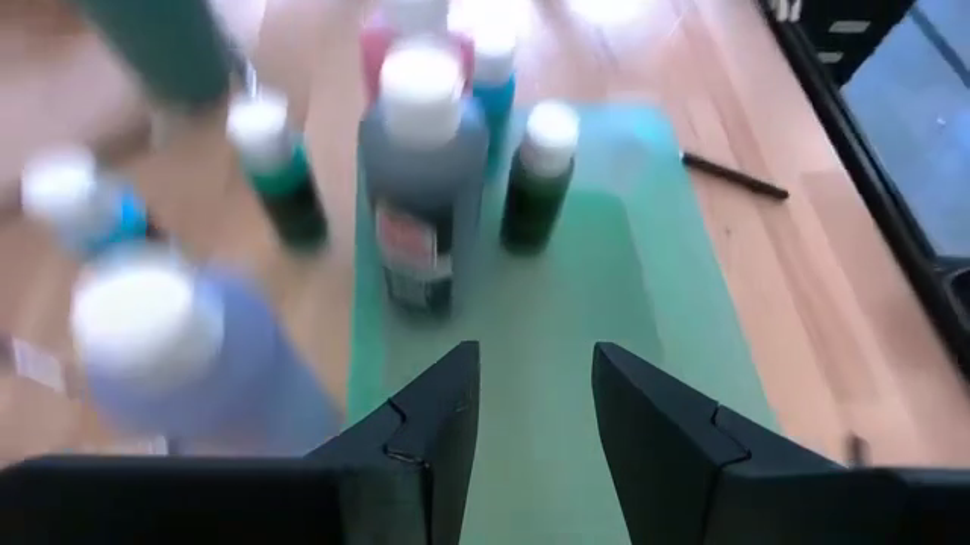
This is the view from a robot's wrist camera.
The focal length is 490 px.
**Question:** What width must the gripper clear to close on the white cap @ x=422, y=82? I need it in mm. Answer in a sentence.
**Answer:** The estimated width of the white cap @ x=422, y=82 is 27 mm.

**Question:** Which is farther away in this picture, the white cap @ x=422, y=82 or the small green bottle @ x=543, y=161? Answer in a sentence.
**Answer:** Of the white cap @ x=422, y=82 and the small green bottle @ x=543, y=161, the more remote from the camera is the small green bottle.

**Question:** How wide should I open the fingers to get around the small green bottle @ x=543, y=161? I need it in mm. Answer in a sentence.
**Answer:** The physical width of the small green bottle @ x=543, y=161 comes out to 32 mm.

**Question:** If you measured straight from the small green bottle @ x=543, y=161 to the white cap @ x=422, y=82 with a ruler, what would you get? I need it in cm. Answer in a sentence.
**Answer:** Measured in 3D, the distance from the small green bottle @ x=543, y=161 to the white cap @ x=422, y=82 is 10 cm.

